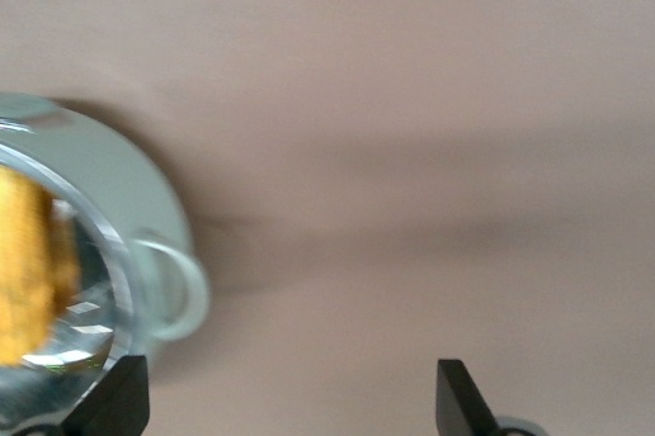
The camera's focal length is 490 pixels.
From the wrist cam's point of view, where is the pot near column 111, row 202 relative to the gripper's aim, horizontally and vertically?
(A) 5.0 inches to the right, then 1.4 inches down (B) 5.0 inches to the right, then 1.4 inches up (C) 5.0 inches to the left, then 1.4 inches down (D) 5.0 inches to the left, then 1.4 inches up
(D) 5.0 inches to the left, then 1.4 inches up
In the direction the gripper is pointing, how far off is the pot near column 111, row 202?
(A) 10.2 inches (B) 6.1 inches
(B) 6.1 inches
What's the sideways correction so the jaws line up with the corn near column 6, row 260?
(A) 8.4 inches to the right (B) 8.4 inches to the left
(B) 8.4 inches to the left
Robot self-check: advance 10 inches in gripper direction; still short of the corn near column 6, row 260?
(A) No (B) Yes
(A) No
